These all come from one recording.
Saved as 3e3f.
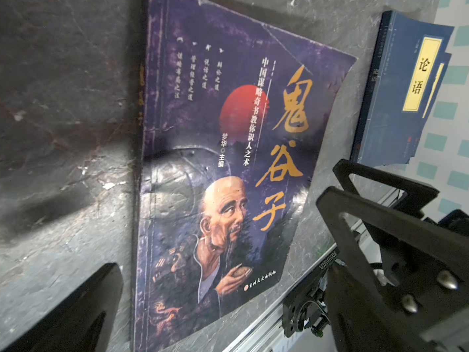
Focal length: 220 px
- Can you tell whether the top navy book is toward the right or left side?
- Right.
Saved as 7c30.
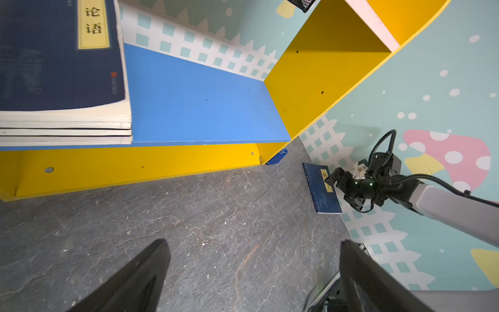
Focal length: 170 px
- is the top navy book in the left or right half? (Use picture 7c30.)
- Left.
